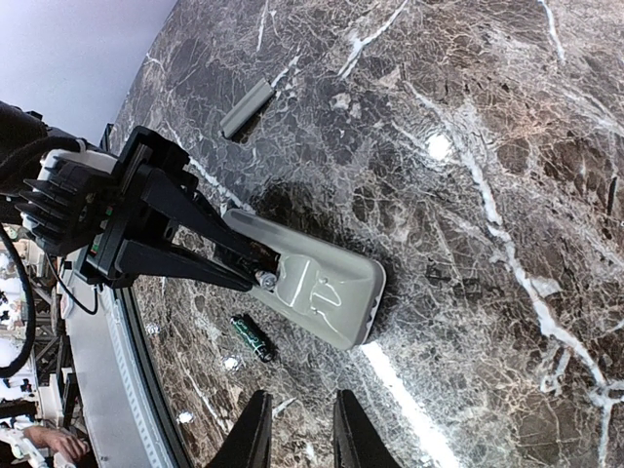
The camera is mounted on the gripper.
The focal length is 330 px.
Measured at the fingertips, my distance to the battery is 14 cm.
